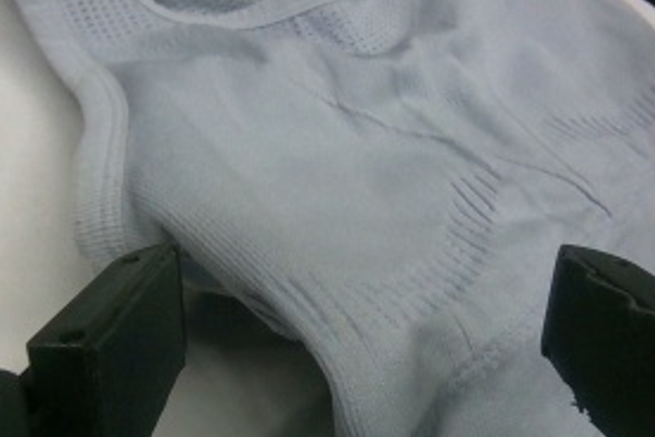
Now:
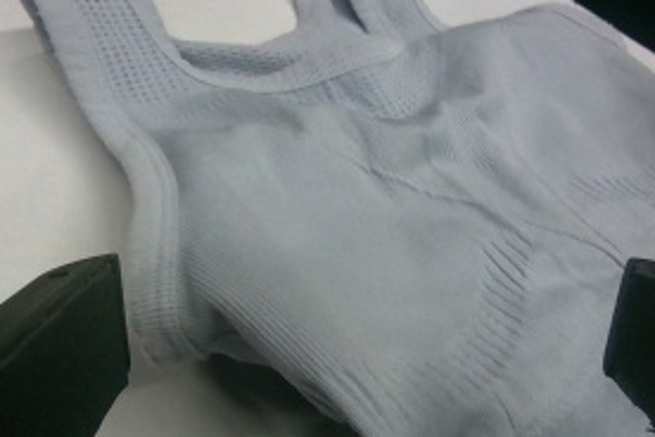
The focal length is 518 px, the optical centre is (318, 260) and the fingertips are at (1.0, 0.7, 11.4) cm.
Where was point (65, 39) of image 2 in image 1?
out of view
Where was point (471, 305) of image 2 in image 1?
[435, 234]
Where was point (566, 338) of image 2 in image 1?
[530, 266]
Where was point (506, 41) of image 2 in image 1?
out of view
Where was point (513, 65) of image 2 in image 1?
[490, 1]
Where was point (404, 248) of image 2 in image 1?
[369, 179]
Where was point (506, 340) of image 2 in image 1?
[469, 268]
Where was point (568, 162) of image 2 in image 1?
[544, 100]
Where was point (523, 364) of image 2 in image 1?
[484, 290]
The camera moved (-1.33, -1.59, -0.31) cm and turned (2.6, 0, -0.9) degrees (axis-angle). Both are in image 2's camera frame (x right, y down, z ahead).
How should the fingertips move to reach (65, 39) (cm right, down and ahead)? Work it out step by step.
Match in image 1: out of view, so can't triangulate
Depth by eye ≈ 18.8 cm
Right of the camera = (x − centre x) × depth / focal length = (65 − 318) × 18.8 / 518 = -9.2 cm
Down from the camera = (y − centre y) × depth / focal length = (39 − 260) × 18.8 / 518 = -8.0 cm
Offset = (right, down, depth) − fingertips = (-9.2, -8.0, 18.8) − (1.0, 0.7, 11.4) = (-10.2, -8.7, 7.4) cm
Would the fingertips close on that exact spot? no
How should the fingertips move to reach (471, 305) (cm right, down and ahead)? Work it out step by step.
Match in image 1: (435, 234)
Lens distortion: small
Corrected for the turn = (435, 234) rotated by (-2.6, 0, 0.9) degrees = (435, 259)
Parallax in y = 259 − 305 = -46 px
Pixels from centre = 259 − 260 = -1 px
Depth = (focal length × move down − pixels from centre × move ahead) / parallax = (518 × (-1.59) − (-1) × (-0.31)) / (-46) = (-823.62 − 0.31) / (-46) = -823.93 / (-46) = 17.9 cm
Right of the camera = (x − centre x) × depth / focal length = (471 − 318) × 17.9 / 518 = 5.3 cm
Down from the camera = (y − centre y) × depth / focal length = (305 − 260) × 17.9 / 518 = 1.6 cm
Offset = (right, down, depth) − fingertips = (5.3, 1.6, 17.9) − (1.0, 0.7, 11.4) = (4.3, 0.9, 6.5) cm
Would the fingertips close on that exact spot? no
